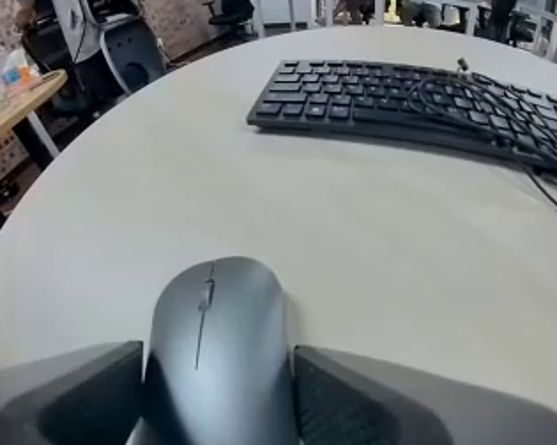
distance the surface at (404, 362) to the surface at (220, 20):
391.6 cm
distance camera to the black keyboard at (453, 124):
18.8 cm
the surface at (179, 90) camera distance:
33.2 cm
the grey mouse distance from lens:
7.2 cm
